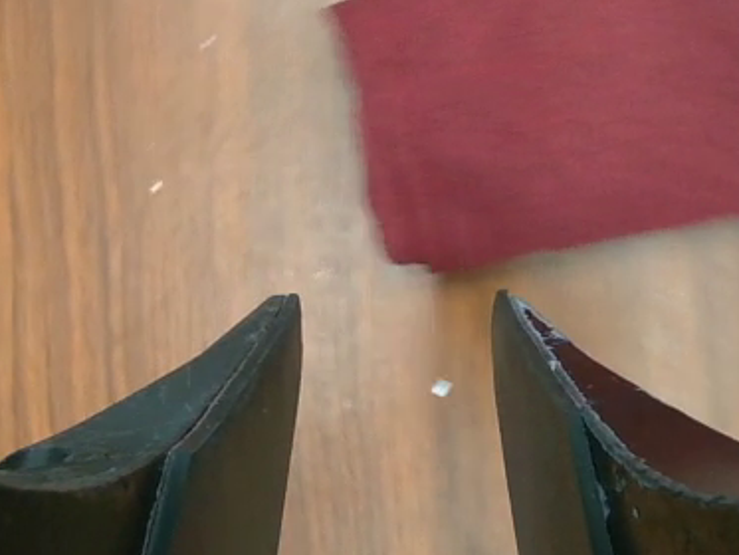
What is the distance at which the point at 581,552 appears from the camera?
0.258 feet

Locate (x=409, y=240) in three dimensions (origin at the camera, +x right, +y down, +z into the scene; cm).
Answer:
(1.1, -1.0, 21.8)

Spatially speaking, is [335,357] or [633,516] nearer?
[633,516]

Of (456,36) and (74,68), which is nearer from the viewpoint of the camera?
(456,36)

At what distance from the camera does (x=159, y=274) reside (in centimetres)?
25.7

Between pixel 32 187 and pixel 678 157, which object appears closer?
pixel 678 157

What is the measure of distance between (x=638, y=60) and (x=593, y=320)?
3.08 inches

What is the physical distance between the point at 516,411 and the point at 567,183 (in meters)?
0.105

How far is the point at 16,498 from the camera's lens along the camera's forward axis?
0.045m

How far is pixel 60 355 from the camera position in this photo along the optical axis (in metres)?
0.266

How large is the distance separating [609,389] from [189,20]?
0.197 metres

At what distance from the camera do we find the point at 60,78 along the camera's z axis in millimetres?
255

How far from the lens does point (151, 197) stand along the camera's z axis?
254 millimetres

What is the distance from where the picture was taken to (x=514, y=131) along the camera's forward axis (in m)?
0.209

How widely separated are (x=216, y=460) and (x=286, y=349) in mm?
47

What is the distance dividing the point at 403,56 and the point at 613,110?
0.059 metres

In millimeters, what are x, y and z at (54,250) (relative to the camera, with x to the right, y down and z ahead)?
(-104, -9, 262)

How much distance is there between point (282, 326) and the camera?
12.8 cm

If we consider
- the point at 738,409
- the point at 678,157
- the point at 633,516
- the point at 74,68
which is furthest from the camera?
the point at 74,68

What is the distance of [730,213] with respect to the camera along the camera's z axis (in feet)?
0.682

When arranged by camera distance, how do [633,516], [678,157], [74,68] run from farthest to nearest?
[74,68]
[678,157]
[633,516]

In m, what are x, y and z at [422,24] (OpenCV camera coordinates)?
(0.015, -0.070, 0.211)

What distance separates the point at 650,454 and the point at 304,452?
19.1 cm
